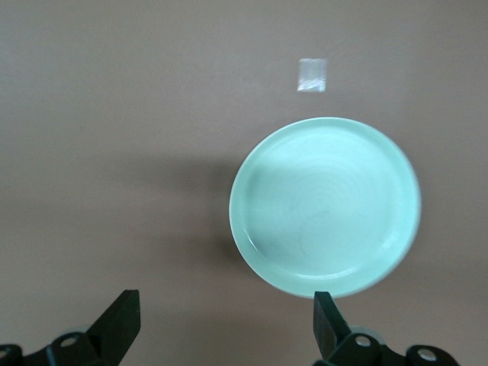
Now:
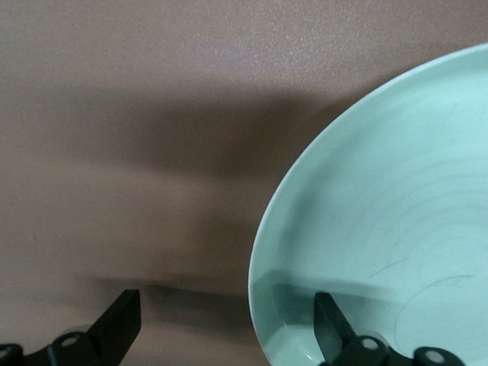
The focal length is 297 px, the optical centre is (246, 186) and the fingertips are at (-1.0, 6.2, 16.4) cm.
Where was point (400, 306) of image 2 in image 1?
[300, 229]
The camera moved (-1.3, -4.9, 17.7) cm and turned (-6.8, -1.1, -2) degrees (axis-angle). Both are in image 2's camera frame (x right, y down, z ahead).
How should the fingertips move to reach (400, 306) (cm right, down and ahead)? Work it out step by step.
Same point in image 1: (300, 229)
Lens distortion: small
With the camera's turn undone = (300, 229) rotated by (6.8, 1.1, 2) degrees = (304, 195)
Parallax in y = 195 − 306 = -111 px
Pixels from centre = 195 − 186 = 9 px
Depth = (focal length × move down − pixels from centre × move ahead) / parallax = (297 × (-4.9) − 9 × 17.7) / (-111) = (-1455.3 − 159.3) / (-111) = -1614.6 / (-111) = 14.5 cm
Right of the camera ≈ 7.6 cm
Down from the camera ≈ 6.0 cm
Offset = (right, down, depth) − fingertips = (7.6, 6.0, 14.5) − (-1.0, 6.2, 16.4) = (8.6, -0.2, -1.9) cm
Would closing now pinch that exact spot? no
